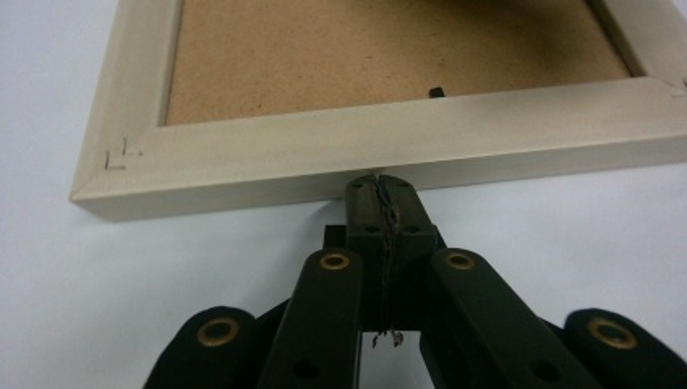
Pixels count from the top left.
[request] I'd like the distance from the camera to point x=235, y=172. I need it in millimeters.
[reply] 118
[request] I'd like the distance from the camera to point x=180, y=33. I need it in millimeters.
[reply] 180
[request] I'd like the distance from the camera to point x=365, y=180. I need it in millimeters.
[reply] 106
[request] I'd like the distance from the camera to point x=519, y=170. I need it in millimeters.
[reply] 138
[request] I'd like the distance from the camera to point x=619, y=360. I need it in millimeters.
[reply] 52
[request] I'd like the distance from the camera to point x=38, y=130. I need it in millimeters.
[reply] 160
